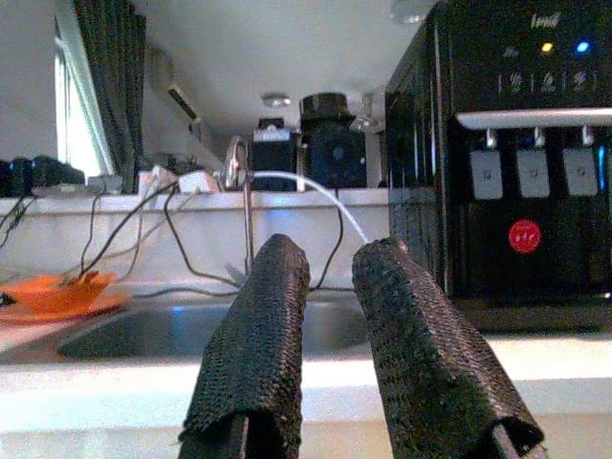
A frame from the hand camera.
Checking: how far is the point at <254, 344> from my camera right now?

roughly 62 mm

how far away is the point at <7, 274> from the camera in this shot

roughly 883 mm

What's the distance to the point at <576, 389> from the camera position?

roughly 349 mm

Depth estimate for the point at <87, 236>, please.

roughly 889 mm

How far does the point at <580, 355> lie from the point of view of this shot?

roughly 408 mm

